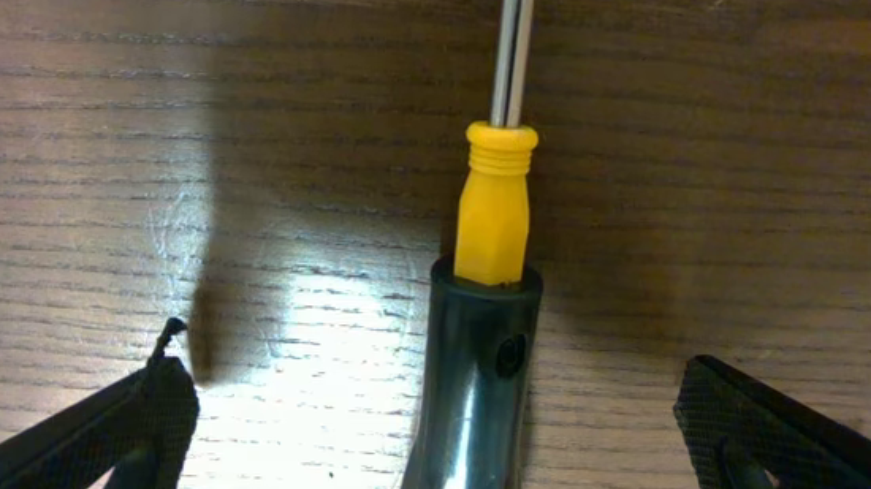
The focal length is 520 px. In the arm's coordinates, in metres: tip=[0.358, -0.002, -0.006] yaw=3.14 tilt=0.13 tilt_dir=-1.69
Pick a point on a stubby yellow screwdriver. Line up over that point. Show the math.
Stubby yellow screwdriver: pixel (485, 285)
Going straight down, the gripper lands at: (431, 399)
Gap right in the image ≈ 0.009 m
Gap up in the image ≈ 0.027 m
Image right, in the arm's axes = (cos(yaw), sin(yaw)) = (cos(3.14), sin(3.14)) = (-1.000, 0.002)
Image up, in the arm's axes = (-sin(yaw), cos(yaw)) = (-0.002, -1.000)
Move = gap right × image right + gap up × image up = 0.009 × (-1.000, 0.002) + 0.027 × (-0.002, -1.000) = (-0.009, -0.027) m
Goal = tip + move = (0.358, -0.002) + (-0.009, -0.027) = (0.349, -0.029) m
Length of the move = √((-0.009)² + (-0.027)²) = 0.028 m
Lined up before moving (within 0.02 m)? 0.028 ≥ 0.02, so no
